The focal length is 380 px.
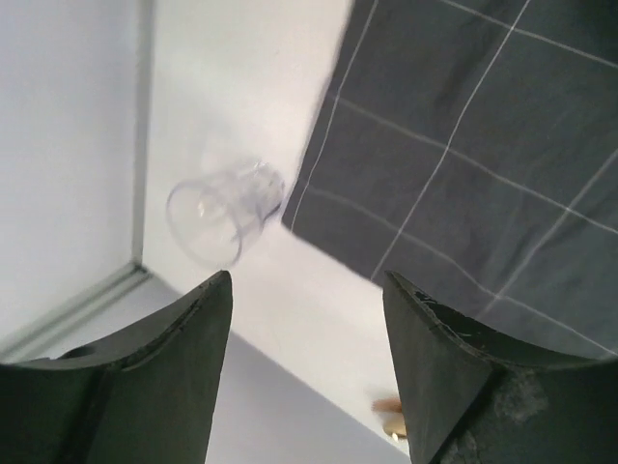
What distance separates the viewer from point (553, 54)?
0.232 metres

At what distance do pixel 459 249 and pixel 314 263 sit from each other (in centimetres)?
15.3

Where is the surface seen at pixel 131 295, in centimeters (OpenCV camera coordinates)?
(-28.9, 10.0, 59.9)

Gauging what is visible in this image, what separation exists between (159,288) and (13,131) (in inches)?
13.24

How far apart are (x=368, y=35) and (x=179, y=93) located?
21.5 cm

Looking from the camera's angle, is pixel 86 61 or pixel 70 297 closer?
pixel 86 61

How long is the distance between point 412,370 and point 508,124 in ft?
0.725

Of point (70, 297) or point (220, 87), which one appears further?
point (70, 297)

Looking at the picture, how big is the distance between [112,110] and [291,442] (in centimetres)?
47.6

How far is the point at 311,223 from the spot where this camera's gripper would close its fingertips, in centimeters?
23.3

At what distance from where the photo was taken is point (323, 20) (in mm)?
290

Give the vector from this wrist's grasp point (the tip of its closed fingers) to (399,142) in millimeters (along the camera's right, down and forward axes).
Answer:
(72, -91, 153)

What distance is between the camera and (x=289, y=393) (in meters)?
0.561

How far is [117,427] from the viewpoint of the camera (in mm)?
63

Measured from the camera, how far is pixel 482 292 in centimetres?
32.1

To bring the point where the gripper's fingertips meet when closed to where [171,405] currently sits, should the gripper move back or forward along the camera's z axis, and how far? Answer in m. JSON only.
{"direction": "back", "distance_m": 0.065}

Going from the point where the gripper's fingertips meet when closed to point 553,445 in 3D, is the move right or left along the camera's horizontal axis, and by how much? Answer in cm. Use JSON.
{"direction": "right", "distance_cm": 3.5}

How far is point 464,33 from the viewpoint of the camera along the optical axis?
0.248 m

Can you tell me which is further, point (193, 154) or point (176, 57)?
point (193, 154)

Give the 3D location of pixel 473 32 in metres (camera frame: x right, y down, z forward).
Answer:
(0.107, -0.132, 0.246)

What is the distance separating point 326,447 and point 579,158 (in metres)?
0.472

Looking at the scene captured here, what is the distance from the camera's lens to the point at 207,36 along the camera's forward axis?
346 millimetres

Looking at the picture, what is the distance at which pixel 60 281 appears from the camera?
490 mm

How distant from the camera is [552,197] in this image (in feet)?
0.876

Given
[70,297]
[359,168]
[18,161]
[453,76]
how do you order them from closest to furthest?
1. [453,76]
2. [359,168]
3. [18,161]
4. [70,297]

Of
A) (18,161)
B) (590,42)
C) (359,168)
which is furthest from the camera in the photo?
(18,161)

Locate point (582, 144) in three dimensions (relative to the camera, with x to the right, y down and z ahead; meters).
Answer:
(0.179, -0.058, 0.246)
